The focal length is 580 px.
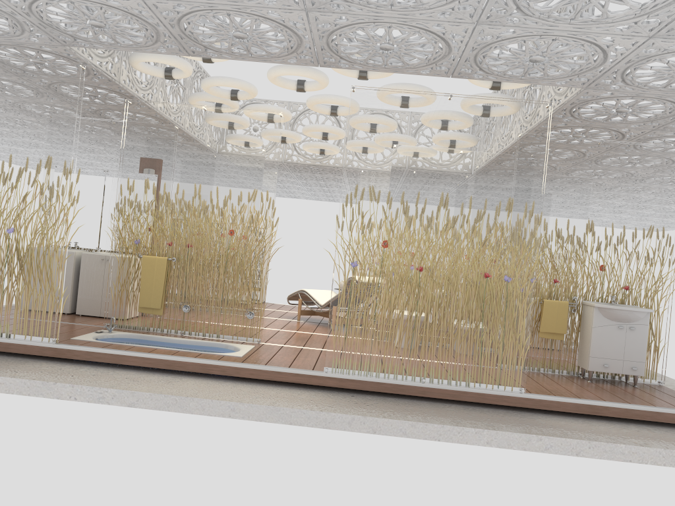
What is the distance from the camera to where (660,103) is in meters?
5.54

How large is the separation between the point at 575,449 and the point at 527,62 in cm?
311

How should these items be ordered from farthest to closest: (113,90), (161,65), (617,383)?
(161,65)
(113,90)
(617,383)

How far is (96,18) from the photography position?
15.6 feet

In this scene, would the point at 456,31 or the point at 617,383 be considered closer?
the point at 456,31

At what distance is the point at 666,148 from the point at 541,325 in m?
2.37

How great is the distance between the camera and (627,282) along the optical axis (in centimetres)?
637

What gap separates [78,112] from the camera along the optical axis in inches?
215

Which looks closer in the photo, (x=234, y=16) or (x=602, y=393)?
(x=234, y=16)

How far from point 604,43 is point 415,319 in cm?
264

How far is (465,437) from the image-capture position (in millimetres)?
4531

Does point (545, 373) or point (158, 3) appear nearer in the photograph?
point (158, 3)

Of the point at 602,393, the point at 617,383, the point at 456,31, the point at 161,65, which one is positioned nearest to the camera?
the point at 456,31

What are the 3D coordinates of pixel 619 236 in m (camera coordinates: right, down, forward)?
(3.07, -0.18, 6.38)

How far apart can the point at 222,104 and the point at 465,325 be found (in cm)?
519

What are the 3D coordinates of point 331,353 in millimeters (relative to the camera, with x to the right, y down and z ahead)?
(-56, 905, 5262)

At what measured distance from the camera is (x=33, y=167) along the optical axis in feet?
17.7

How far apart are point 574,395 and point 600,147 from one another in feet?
9.07

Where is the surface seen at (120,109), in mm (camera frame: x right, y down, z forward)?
(-3010, -1987, 8100)

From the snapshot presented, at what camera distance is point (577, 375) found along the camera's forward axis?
638 centimetres

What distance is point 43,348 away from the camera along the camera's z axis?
540 centimetres

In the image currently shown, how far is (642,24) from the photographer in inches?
153

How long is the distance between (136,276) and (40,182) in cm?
160
